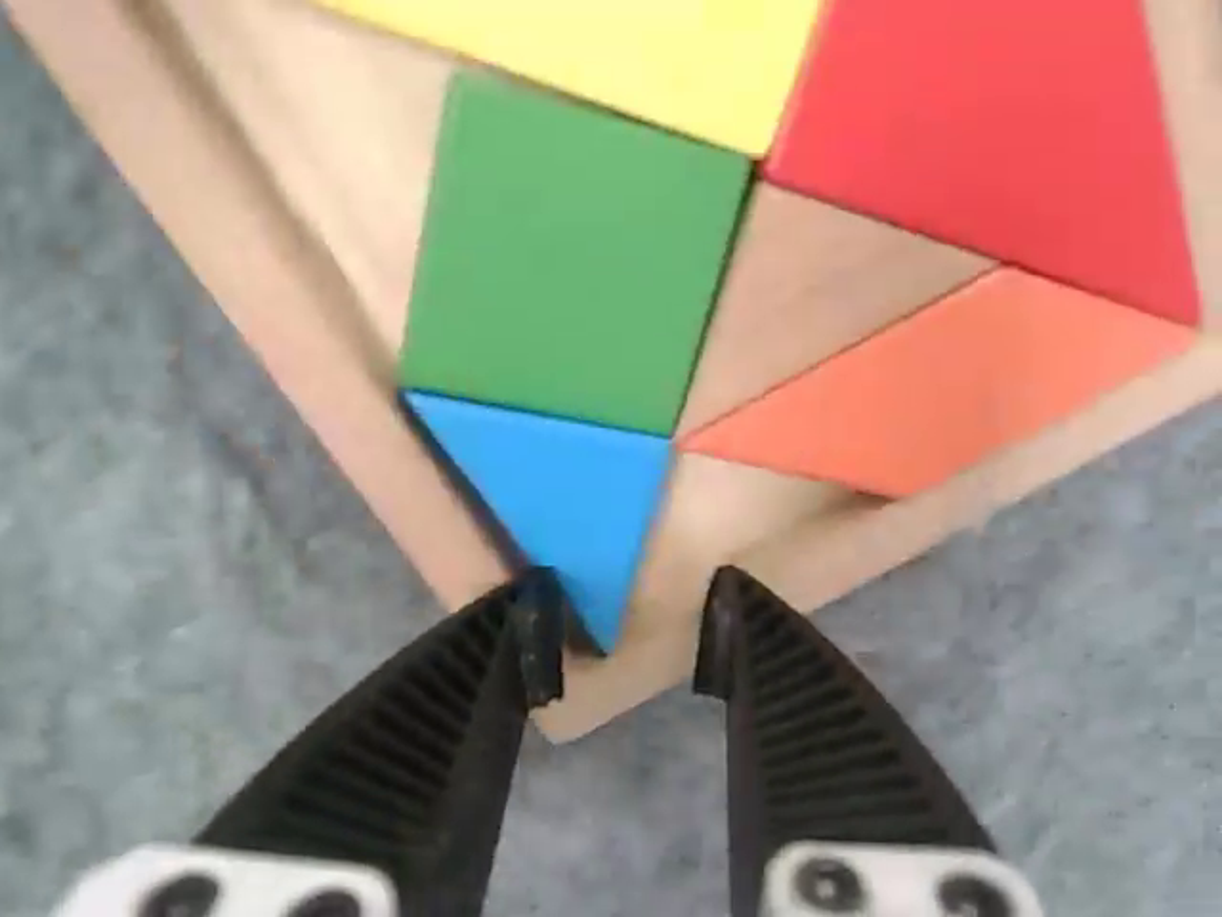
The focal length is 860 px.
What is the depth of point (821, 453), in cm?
12.6
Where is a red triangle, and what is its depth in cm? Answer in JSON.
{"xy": [986, 125], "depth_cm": 11.2}
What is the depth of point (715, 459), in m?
0.13
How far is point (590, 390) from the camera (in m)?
0.12
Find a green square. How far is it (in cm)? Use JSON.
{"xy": [579, 224], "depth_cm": 10.6}
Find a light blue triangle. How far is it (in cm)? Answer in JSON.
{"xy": [569, 486], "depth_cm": 11.9}
